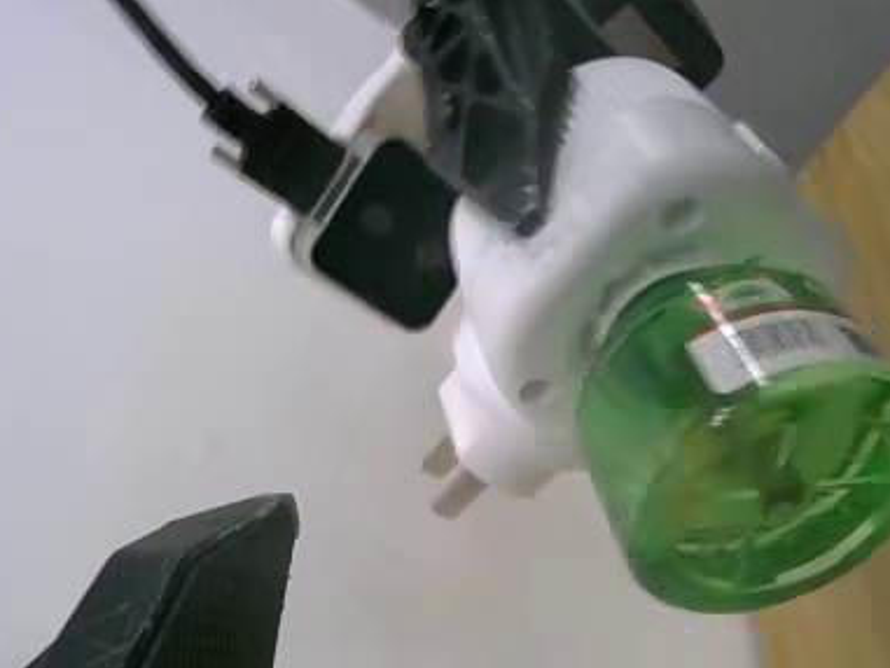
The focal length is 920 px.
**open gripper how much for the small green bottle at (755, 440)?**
4 centimeters

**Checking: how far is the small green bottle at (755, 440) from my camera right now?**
11 centimeters

